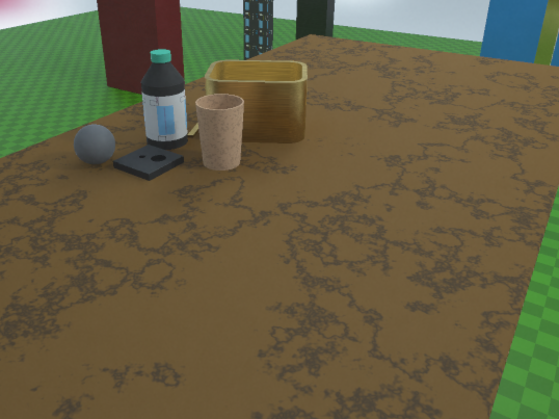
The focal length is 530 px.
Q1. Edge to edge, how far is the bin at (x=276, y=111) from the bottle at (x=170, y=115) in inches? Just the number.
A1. 1.3

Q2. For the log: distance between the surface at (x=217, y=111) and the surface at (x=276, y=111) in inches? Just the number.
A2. 5.5

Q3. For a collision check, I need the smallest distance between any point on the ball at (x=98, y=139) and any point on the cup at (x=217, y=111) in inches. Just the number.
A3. 4.9

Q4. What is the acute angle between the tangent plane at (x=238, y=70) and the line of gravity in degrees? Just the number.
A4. 0

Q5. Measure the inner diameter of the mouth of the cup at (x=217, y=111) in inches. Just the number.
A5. 2.5

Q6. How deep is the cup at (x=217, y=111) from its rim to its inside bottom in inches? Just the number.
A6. 3.5

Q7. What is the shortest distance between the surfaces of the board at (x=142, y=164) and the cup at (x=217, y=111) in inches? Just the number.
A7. 1.1

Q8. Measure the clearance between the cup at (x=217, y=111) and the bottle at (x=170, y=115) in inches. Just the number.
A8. 2.1

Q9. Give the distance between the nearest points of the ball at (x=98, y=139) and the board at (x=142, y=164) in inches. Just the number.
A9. 0.4

